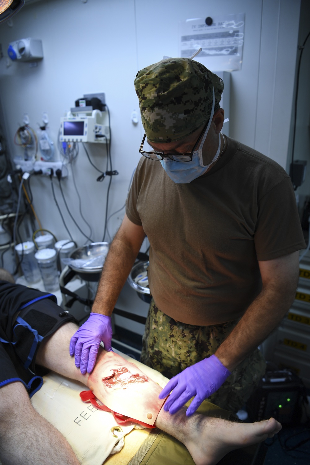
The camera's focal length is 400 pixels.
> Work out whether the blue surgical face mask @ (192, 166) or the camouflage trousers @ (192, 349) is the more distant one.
The camouflage trousers is the farther one.
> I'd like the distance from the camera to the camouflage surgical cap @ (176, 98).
Depth: 990mm.
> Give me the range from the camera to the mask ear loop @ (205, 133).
The depth is 1055mm.
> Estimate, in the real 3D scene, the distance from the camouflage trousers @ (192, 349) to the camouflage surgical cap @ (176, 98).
The distance is about 796mm.
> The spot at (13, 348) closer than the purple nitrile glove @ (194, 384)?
no
